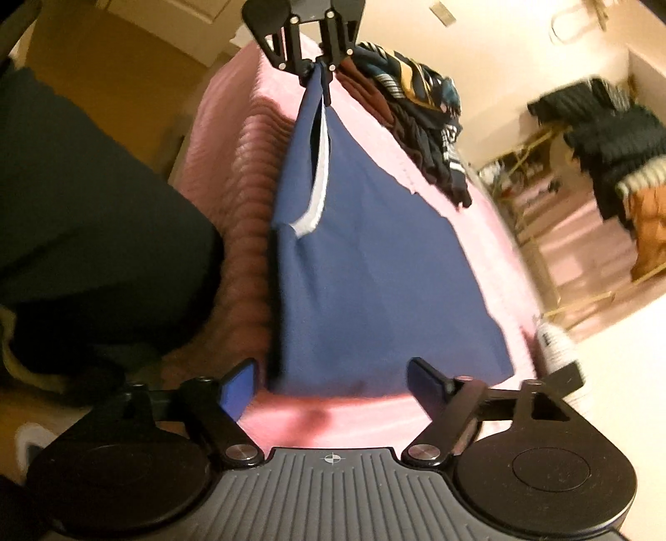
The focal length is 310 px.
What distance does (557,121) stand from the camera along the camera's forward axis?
1271 millimetres

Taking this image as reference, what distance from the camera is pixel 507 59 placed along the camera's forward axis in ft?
4.270

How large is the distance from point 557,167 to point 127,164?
2139 millimetres

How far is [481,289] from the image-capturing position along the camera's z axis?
617 millimetres

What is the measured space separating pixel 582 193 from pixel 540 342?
4.986ft

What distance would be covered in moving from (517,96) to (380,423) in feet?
7.015

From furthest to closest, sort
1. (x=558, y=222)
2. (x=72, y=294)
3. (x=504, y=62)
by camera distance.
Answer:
(x=558, y=222)
(x=504, y=62)
(x=72, y=294)

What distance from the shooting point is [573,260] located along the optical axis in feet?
5.323

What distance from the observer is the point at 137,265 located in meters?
0.197

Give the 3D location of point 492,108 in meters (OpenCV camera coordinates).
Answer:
(1.023, -1.121, 1.561)

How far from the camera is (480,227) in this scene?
92.4 centimetres

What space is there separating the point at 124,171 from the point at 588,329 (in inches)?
78.99

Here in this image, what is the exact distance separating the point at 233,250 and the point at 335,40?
0.258 meters

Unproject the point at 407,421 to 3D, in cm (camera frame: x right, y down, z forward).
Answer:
(6.4, 11.8, 24.3)

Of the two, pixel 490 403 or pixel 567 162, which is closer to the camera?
pixel 490 403

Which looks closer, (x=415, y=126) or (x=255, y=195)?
(x=255, y=195)

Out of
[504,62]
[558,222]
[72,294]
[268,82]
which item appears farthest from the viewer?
[558,222]

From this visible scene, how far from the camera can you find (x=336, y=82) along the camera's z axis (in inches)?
22.43

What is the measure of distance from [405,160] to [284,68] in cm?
42.6

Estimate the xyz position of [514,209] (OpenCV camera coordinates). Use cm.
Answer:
(127.6, -52.5, 185.9)

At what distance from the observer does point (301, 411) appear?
179 mm

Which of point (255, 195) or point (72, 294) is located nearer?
point (72, 294)

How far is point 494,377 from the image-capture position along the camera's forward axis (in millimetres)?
409
